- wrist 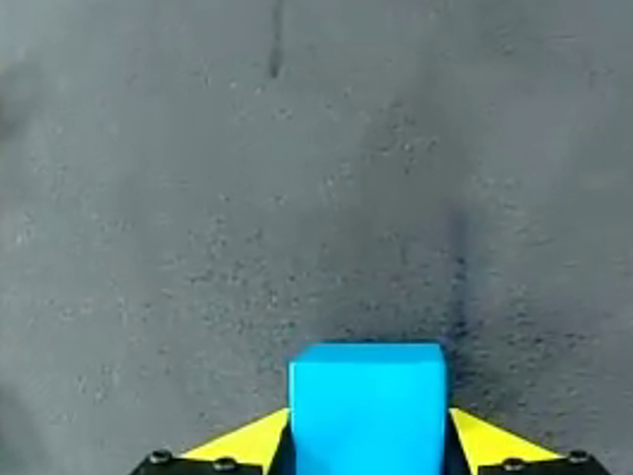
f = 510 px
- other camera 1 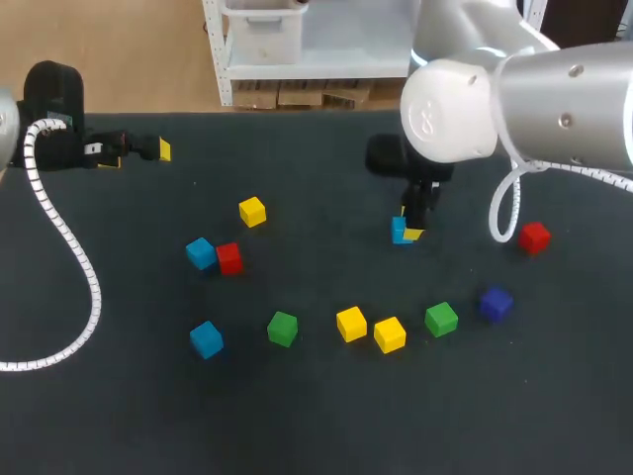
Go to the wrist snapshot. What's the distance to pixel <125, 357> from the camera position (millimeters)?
about 138 mm
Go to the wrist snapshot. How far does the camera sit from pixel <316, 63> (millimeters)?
about 132 mm
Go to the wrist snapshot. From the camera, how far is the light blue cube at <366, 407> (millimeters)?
about 89 mm
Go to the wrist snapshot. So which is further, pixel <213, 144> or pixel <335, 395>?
pixel <213, 144>
